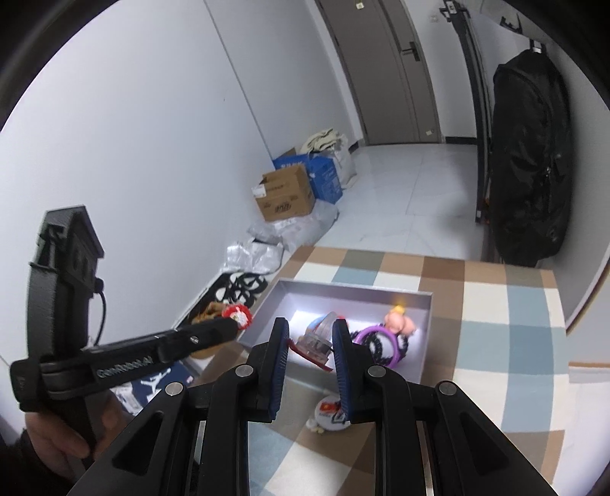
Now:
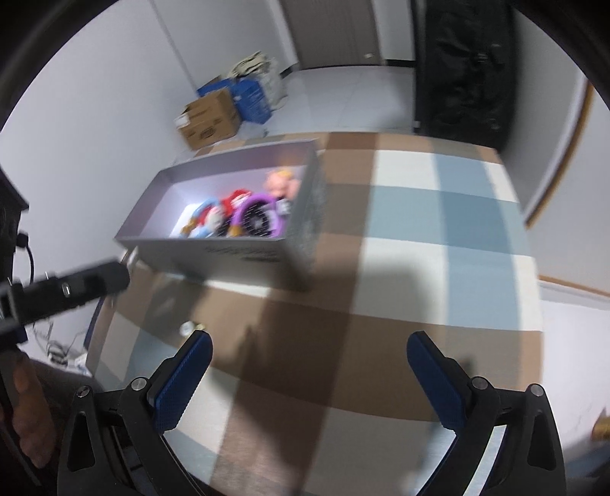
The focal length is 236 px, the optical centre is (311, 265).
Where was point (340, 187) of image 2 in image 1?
[437, 321]
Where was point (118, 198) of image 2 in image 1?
[189, 253]
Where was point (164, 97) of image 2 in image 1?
[242, 162]
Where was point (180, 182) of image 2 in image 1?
[296, 293]
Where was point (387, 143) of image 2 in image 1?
[471, 273]
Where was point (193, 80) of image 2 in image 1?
[268, 148]
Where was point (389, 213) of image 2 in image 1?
[473, 347]
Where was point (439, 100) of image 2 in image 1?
[508, 210]
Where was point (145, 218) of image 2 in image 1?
[262, 322]
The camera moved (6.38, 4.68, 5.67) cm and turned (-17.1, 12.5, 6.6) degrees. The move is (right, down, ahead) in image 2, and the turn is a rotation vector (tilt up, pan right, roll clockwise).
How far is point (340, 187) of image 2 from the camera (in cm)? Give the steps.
In image 1: (437, 321)
Lens distortion: too large to triangulate
Depth by eye: about 21.2 cm
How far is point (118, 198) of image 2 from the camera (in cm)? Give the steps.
In image 1: (189, 253)
Lens distortion: too large to triangulate
Depth by eye: about 72.5 cm
